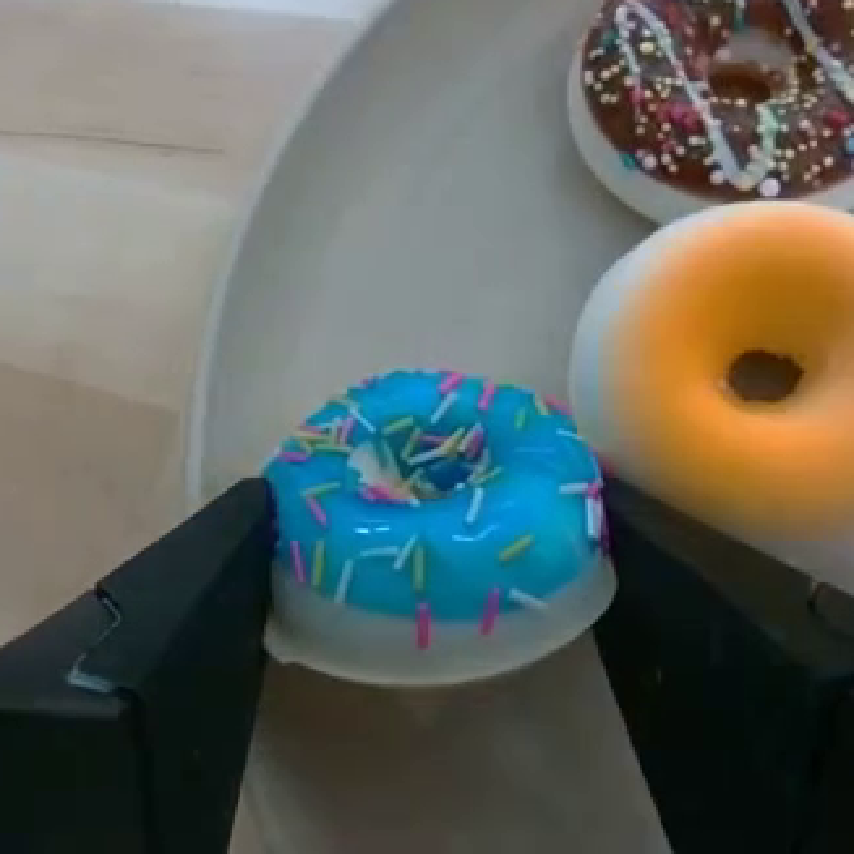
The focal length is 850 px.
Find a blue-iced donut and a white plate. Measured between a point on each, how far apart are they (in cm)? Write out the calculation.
Blue-iced donut: at (492, 596), depth ≈ 8.4 cm
White plate: at (434, 238), depth ≈ 13.9 cm
Gap in the image plane ≈ 4.4 cm
Depth gap = 13.9 − 8.4 = 5.5 cm
Total distance = √(gap in the image plane² + depth gap²) = √(4.4² + 5.5²) = 7.0 cm
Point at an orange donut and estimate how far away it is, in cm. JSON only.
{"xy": [776, 369], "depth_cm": 11.5}
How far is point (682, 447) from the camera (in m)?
0.108
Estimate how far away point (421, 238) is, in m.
0.139
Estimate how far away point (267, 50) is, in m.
0.177
